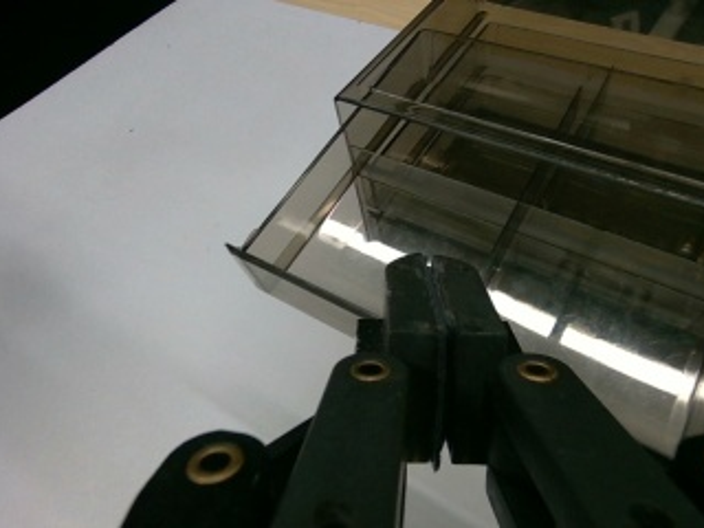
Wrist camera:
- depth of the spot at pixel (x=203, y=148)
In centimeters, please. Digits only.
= 35.1
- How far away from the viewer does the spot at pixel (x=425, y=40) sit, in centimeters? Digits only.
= 21.4
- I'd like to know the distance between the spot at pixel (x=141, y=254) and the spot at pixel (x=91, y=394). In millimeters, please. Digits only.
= 88
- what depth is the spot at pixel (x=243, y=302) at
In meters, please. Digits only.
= 0.270
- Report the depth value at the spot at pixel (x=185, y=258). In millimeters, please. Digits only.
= 295
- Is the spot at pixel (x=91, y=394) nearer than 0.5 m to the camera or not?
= yes
